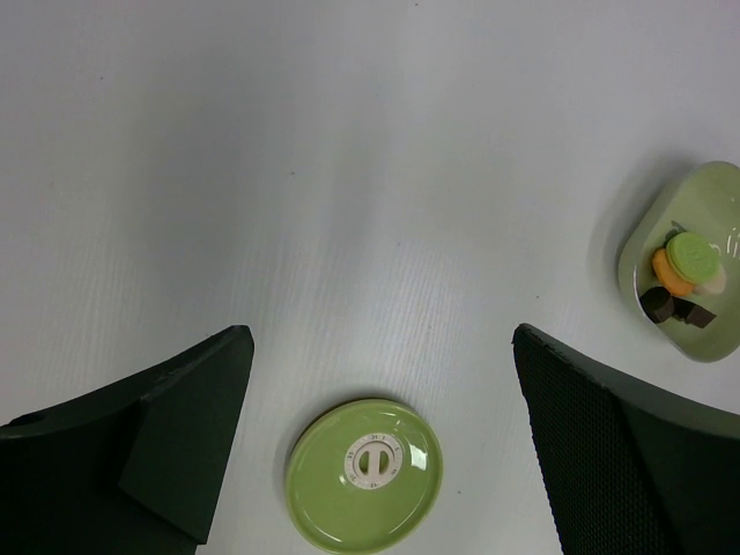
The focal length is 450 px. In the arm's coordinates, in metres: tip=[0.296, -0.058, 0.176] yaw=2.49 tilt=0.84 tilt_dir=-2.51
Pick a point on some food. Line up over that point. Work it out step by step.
Food: at (679, 288)
Going straight down, the gripper lands at: (309, 290)
Error right in the image ~ 0.297 m
Error up in the image ~ -0.006 m
Image right, in the arm's axes = (cos(yaw), sin(yaw)) = (cos(2.49), sin(2.49)) = (-0.795, 0.606)
Image up, in the arm's axes = (-sin(yaw), cos(yaw)) = (-0.606, -0.795)
Move = error right * image right + error up * image up = 0.297 * (-0.795, 0.606) + (-0.006) * (-0.606, -0.795) = (-0.232, 0.185) m
New position = tip + move = (0.296, -0.058) + (-0.232, 0.185) = (0.064, 0.127) m
Length of the move = sqrt((-0.232)**2 + 0.185**2) = 0.297 m
Already lined up (within 0.02 m)? 0.297 >= 0.02, so no
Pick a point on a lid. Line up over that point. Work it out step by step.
Lid: at (363, 479)
Going straight down, the gripper lands at: (309, 290)
Error right in the image ~ 0.036 m
Error up in the image ~ -0.136 m
Image right, in the arm's axes = (cos(yaw), sin(yaw)) = (cos(2.49), sin(2.49)) = (-0.795, 0.606)
Image up, in the arm's axes = (-sin(yaw), cos(yaw)) = (-0.606, -0.795)
Move = error right * image right + error up * image up = 0.036 * (-0.795, 0.606) + (-0.136) * (-0.606, -0.795) = (0.054, 0.130) m
New position = tip + move = (0.296, -0.058) + (0.054, 0.130) = (0.350, 0.072) m
Length of the move = sqrt(0.054**2 + 0.130**2) = 0.141 m
Already lined up (within 0.02 m)? 0.141 >= 0.02, so no
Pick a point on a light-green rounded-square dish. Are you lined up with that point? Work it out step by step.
Light-green rounded-square dish: at (700, 205)
Going straight down, the gripper lands at: (309, 290)
Error right in the image ~ 0.332 m
Error up in the image ~ 0.063 m
Image right, in the arm's axes = (cos(yaw), sin(yaw)) = (cos(2.49), sin(2.49)) = (-0.795, 0.606)
Image up, in the arm's axes = (-sin(yaw), cos(yaw)) = (-0.606, -0.795)
Move = error right * image right + error up * image up = 0.332 * (-0.795, 0.606) + 0.063 * (-0.606, -0.795) = (-0.302, 0.151) m
New position = tip + move = (0.296, -0.058) + (-0.302, 0.151) = (-0.006, 0.093) m
Length of the move = sqrt((-0.302)**2 + 0.151**2) = 0.338 m
Lined up (within 0.02 m)? 0.338 >= 0.02, so no
